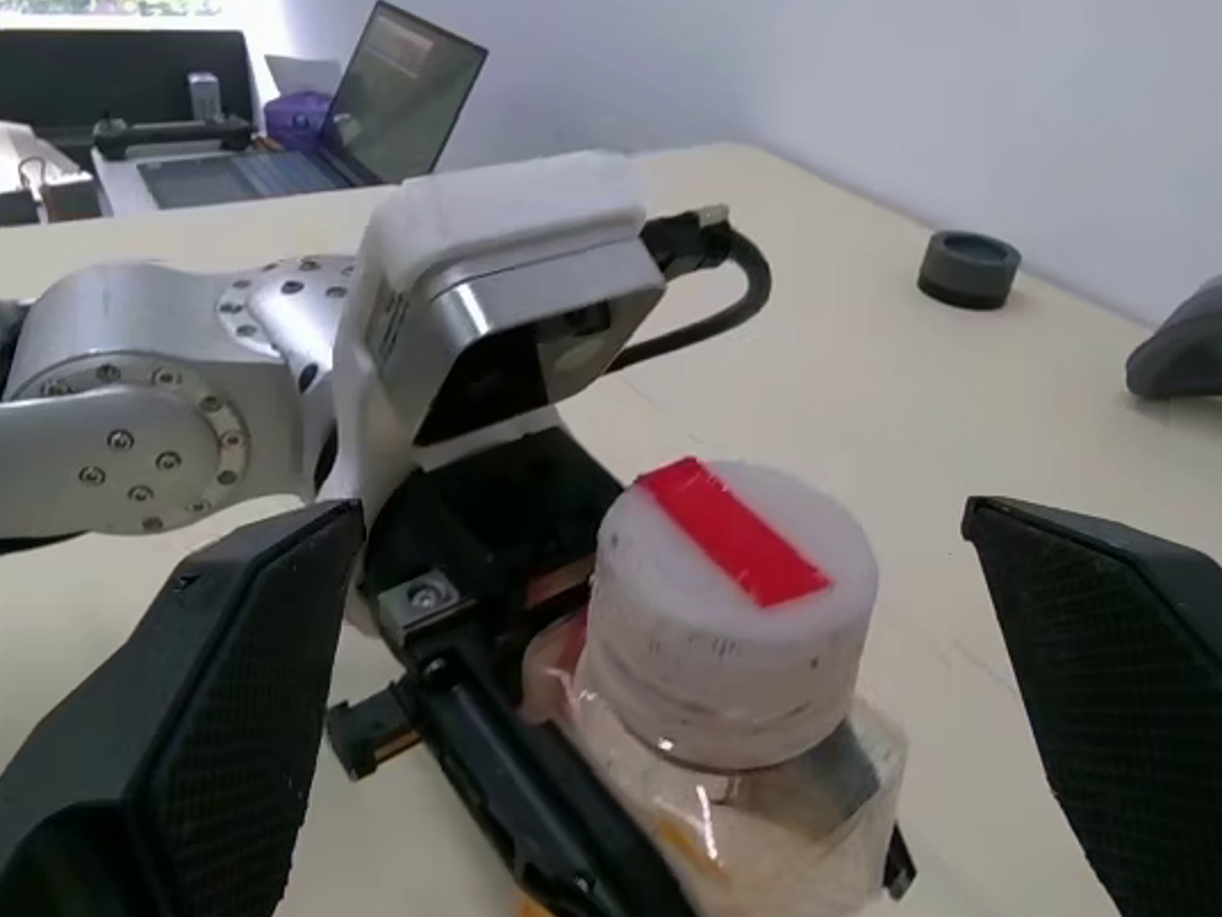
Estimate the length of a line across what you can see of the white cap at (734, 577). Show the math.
True span ≈ 4.8 cm
Opposite edges: (697, 766), (756, 467)
Apparent span = sqrt((756 - 697)^2 + (766 - 467)^2) = 305 px
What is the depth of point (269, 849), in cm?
7.3
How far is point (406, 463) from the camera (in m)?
0.177
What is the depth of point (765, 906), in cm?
13.0
